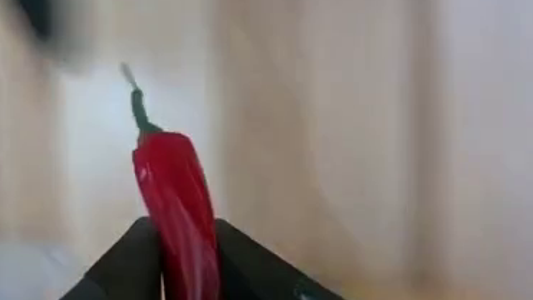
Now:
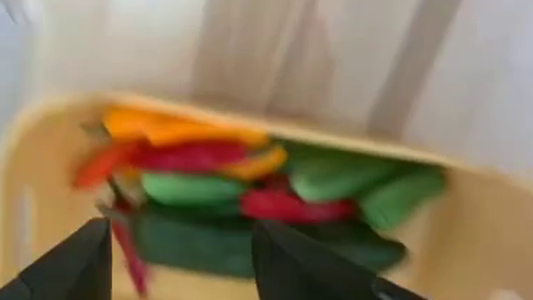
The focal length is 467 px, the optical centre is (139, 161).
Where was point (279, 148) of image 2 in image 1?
out of view
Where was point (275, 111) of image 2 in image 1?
hidden
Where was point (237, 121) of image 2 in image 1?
out of view
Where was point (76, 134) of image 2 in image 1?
out of view
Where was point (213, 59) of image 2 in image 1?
hidden
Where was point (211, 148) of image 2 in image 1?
out of view
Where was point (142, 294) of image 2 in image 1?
out of view
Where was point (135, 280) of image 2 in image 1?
out of view
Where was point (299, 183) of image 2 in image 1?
out of view
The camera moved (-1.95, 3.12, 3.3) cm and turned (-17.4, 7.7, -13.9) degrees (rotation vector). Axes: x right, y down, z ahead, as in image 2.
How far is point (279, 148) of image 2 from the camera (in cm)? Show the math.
In image 1: out of view, so can't triangulate
Estimated depth ≈ 20.8 cm
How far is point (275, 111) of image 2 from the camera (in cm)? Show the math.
In image 1: hidden, so can't triangulate
Estimated depth ≈ 22.6 cm
